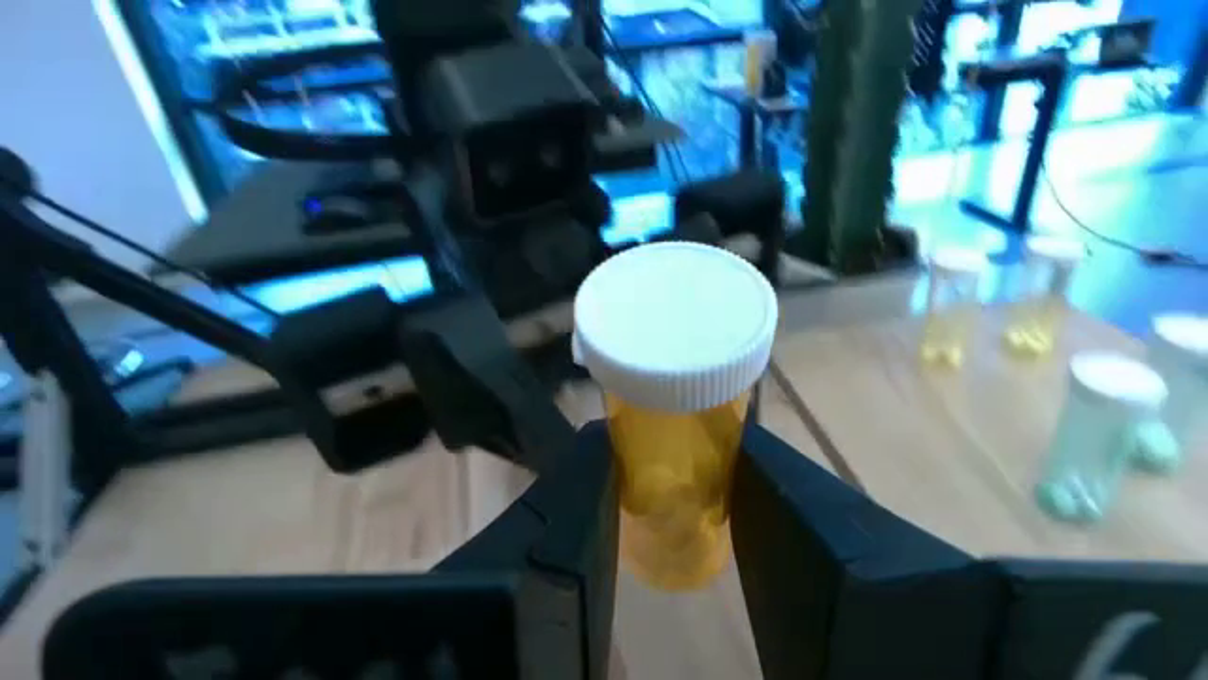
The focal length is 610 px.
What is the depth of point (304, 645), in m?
0.04
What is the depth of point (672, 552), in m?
0.10
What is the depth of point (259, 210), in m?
1.00
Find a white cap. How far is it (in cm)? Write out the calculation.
Pixel: (676, 301)
Opposite edges: (574, 326), (776, 326)
Apparent span = 776 - 574 = 202 px
True span ≈ 2.6 cm
Distance from the camera = focal length × true span / apparent span = 610 × 2.6 / 202 = 7.9 cm
